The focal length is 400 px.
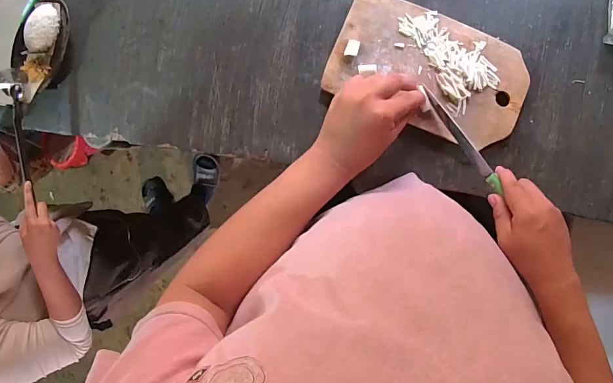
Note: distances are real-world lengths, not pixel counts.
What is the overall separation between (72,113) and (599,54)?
0.906m

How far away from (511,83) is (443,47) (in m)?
0.108

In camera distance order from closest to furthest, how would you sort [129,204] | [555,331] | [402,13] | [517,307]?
[517,307]
[555,331]
[402,13]
[129,204]

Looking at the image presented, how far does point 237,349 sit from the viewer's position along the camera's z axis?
10.48 inches

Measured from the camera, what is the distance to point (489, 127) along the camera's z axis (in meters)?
0.507

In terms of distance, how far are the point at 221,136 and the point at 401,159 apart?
26.8cm

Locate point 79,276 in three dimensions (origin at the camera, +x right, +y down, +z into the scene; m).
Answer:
(-0.529, 0.179, 0.804)

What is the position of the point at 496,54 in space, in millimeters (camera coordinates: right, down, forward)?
(256, -196, 492)

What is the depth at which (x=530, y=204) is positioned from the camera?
1.341 feet

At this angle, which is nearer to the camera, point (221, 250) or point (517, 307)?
point (517, 307)

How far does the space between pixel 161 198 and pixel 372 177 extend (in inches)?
53.22

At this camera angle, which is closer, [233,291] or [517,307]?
[517,307]

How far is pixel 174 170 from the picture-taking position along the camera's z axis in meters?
1.711

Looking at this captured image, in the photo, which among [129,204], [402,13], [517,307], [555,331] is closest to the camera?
[517,307]

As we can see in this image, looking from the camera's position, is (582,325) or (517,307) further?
(582,325)

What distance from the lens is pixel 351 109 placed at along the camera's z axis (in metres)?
0.467

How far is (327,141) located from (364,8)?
200 millimetres

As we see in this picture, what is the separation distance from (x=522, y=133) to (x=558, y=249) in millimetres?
196

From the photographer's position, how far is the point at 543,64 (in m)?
0.494

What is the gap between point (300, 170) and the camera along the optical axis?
1.601 ft

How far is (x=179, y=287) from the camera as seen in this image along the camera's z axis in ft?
1.429

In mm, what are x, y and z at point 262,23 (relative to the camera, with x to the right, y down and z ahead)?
(-73, -249, 564)

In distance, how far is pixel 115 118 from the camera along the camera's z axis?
2.105ft
